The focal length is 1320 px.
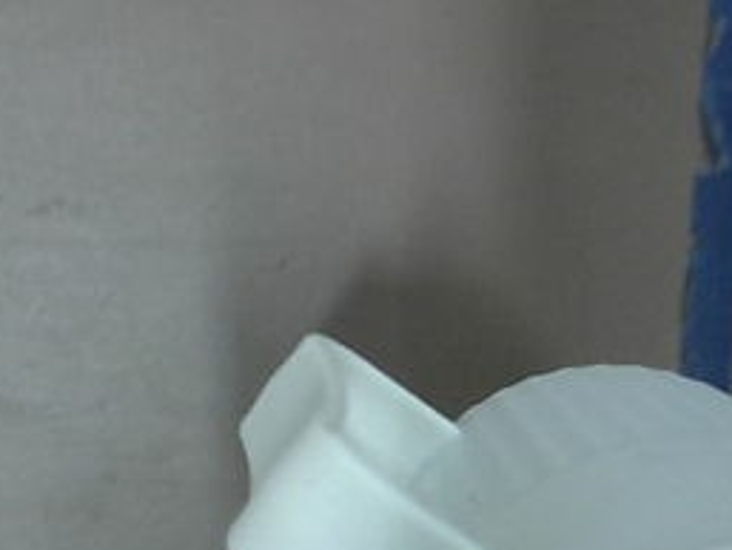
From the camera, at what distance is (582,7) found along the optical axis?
0.776 ft

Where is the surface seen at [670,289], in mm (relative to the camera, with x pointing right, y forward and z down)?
(56, 244, 3)

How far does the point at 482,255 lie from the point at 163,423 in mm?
66

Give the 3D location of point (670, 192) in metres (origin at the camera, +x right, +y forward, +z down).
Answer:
(0.055, 0.242, -0.015)

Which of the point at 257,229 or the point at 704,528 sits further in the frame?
the point at 257,229

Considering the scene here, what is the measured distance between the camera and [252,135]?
0.234m

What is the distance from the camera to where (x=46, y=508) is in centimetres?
24.0

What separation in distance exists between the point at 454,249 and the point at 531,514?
7.9 cm

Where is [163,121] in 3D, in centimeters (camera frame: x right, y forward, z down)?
(-3.6, 23.3, -2.7)

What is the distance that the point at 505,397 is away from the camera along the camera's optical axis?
223 mm

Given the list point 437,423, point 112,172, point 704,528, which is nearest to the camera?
point 704,528

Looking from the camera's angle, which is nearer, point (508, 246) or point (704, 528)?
point (704, 528)

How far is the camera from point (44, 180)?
232 millimetres

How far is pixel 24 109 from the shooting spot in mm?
231

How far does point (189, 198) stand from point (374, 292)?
37 mm

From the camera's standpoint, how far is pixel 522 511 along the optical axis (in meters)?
0.172

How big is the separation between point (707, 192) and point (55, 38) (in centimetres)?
11.9

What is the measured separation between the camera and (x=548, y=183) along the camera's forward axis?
240 mm

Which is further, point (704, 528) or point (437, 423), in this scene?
point (437, 423)

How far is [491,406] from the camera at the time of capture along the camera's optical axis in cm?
22.1

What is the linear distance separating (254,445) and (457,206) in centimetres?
5.7

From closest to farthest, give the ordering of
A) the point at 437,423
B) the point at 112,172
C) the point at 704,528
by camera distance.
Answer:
the point at 704,528, the point at 437,423, the point at 112,172
